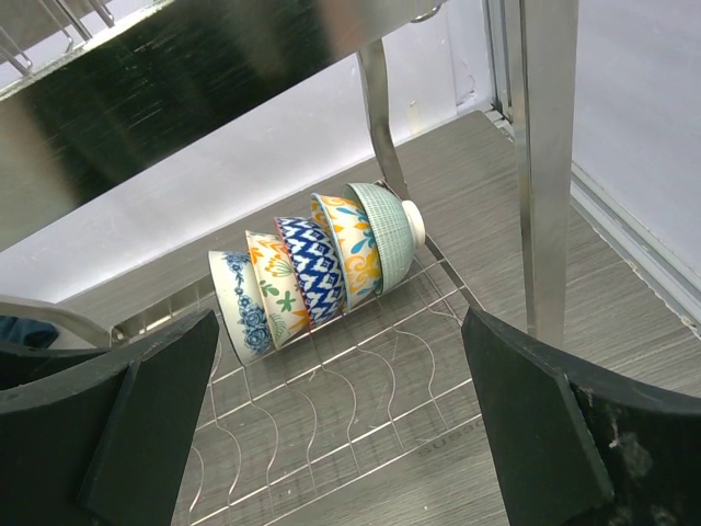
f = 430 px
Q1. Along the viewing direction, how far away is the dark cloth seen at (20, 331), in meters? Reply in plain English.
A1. From where the picture was taken, the dark cloth seen at (20, 331) is about 0.636 m away.

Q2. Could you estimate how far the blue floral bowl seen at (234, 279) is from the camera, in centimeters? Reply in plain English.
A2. From the viewpoint of this photo, the blue floral bowl seen at (234, 279) is 38.3 cm away.

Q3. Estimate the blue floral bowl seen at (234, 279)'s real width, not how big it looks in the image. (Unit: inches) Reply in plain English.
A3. Width-wise, the blue floral bowl seen at (234, 279) comes in at 1.4 in.

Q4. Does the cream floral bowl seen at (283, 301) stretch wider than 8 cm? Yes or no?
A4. No.

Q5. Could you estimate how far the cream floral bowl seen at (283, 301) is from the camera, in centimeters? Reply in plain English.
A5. The camera is separated from the cream floral bowl seen at (283, 301) by 37.6 cm.

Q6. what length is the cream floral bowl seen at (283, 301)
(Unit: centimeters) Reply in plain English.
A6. The span of the cream floral bowl seen at (283, 301) along its longest direction is 9.6 cm.

